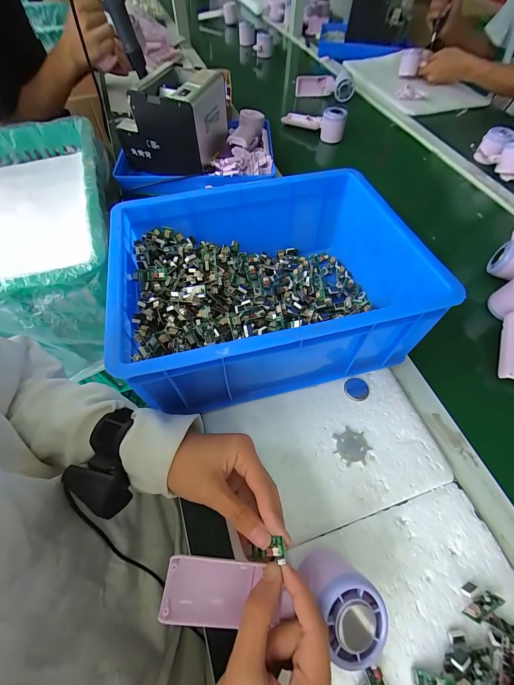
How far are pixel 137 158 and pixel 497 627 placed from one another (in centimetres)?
82.9

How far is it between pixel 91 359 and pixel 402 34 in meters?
1.353

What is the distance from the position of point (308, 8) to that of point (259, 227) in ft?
4.285

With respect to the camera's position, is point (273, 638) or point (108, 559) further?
point (108, 559)

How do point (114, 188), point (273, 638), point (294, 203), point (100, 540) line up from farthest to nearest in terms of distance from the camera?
point (114, 188)
point (294, 203)
point (100, 540)
point (273, 638)

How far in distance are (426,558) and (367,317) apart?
24.1 centimetres

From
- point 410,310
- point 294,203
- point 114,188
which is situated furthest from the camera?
point 114,188

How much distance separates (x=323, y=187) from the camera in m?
0.399

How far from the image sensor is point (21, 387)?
0.291 metres

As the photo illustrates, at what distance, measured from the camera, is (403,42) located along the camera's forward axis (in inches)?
37.43

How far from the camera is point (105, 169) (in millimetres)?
542

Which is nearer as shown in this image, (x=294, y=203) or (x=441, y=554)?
(x=441, y=554)

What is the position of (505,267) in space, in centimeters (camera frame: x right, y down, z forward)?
(39.6, -12.0, 45.0)

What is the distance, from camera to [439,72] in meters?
0.821

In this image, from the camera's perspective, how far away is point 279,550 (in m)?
0.215

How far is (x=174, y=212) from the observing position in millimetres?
377

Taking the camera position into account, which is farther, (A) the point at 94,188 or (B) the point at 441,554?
(A) the point at 94,188

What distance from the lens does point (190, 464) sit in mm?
241

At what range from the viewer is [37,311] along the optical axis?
40.4 centimetres

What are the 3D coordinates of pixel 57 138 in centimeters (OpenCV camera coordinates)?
(-41.2, -41.9, 58.2)

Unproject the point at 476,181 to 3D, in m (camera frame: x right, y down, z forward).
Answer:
(0.489, -0.357, 0.632)

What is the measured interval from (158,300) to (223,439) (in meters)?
0.155

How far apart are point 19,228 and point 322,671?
0.875 m
